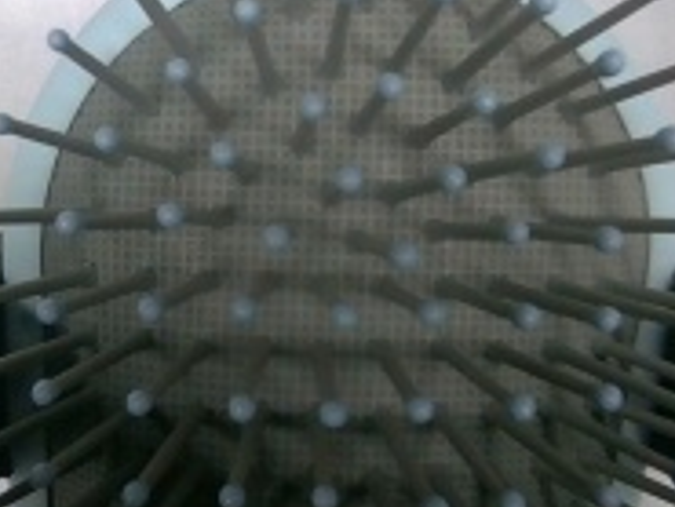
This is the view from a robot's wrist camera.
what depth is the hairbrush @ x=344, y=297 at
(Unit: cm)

7.1 cm.

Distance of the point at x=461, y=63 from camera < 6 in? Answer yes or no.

Yes.

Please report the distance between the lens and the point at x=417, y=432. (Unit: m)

0.072 m.

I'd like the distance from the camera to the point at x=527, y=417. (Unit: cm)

7.0 cm.

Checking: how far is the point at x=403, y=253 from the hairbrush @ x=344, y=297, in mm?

6 mm.

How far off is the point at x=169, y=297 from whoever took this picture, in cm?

6.7 cm.

